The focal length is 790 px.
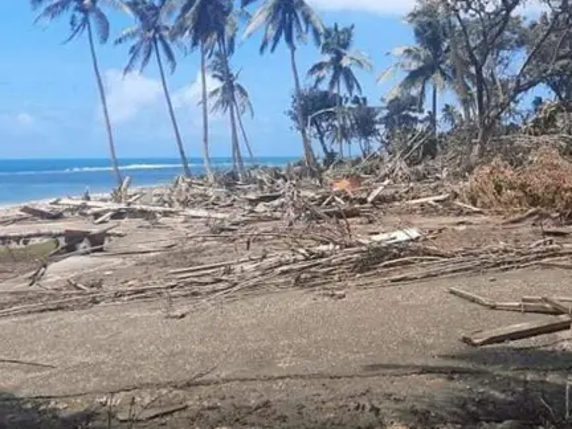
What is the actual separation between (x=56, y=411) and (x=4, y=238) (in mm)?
8941

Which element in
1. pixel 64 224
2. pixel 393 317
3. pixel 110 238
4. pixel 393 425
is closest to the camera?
pixel 393 425

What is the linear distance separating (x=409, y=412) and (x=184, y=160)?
37751 mm

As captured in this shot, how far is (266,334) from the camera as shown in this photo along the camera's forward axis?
7.13 metres

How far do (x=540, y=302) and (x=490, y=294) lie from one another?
73 cm

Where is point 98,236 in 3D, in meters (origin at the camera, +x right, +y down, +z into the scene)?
(-3.14, 0.37, 13.49)

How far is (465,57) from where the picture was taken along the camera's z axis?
92.4 feet

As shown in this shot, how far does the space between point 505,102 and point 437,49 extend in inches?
716

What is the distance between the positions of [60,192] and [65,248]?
46.3 meters

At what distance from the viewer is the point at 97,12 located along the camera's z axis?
4149 centimetres

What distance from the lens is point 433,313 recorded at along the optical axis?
7.17 meters

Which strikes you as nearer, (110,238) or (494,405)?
(494,405)

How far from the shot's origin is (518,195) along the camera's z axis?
12.0 m

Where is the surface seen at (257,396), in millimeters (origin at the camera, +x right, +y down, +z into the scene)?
(-201, 1298, 5662)

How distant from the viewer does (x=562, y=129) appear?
21.3 metres

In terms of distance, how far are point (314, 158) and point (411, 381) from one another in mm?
31437

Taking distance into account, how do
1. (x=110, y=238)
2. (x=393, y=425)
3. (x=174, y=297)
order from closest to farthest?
(x=393, y=425) → (x=174, y=297) → (x=110, y=238)

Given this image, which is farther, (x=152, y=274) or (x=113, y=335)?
(x=152, y=274)

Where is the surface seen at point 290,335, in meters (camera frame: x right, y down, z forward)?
(0.04, 1.07, 7.02)

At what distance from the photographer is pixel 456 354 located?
6.08m

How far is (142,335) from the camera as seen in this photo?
743 centimetres

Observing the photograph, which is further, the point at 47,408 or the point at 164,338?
the point at 164,338

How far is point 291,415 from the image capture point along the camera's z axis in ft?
17.4
